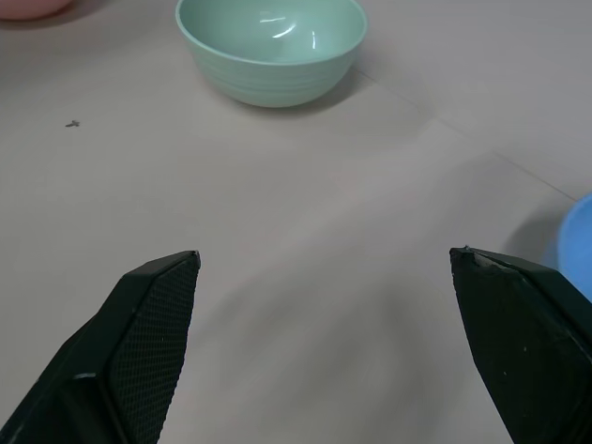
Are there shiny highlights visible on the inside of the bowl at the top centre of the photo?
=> Yes, there are.
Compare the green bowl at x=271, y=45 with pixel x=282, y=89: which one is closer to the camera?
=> pixel x=282, y=89
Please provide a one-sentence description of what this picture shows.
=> Two dark gripper fingers extend over a pale surface, with a light green bowl at the top, part of a pink bowl-like object at the upper left and part of a blue object at the right edge.
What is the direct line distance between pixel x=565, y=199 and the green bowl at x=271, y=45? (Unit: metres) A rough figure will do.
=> 0.25
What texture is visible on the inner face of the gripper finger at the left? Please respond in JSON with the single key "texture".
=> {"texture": "fine grid-like ridges"}
